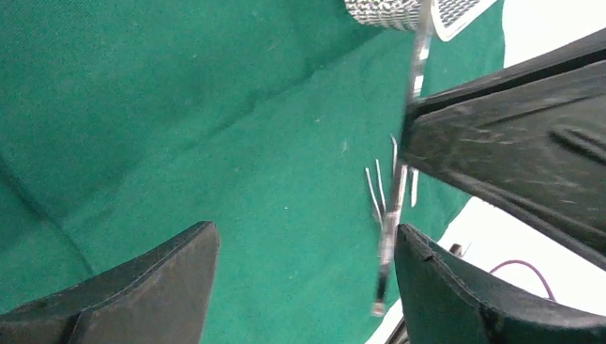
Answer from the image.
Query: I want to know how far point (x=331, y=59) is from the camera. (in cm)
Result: It's about 26.8 cm away.
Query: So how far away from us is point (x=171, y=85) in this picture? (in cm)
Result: The depth is 18.6 cm.
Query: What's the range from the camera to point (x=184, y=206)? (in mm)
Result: Its depth is about 205 mm.
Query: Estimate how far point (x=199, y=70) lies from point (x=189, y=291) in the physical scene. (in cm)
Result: I'd say 11.4 cm.
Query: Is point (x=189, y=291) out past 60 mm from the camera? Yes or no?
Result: yes
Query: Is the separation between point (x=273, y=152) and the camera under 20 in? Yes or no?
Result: yes
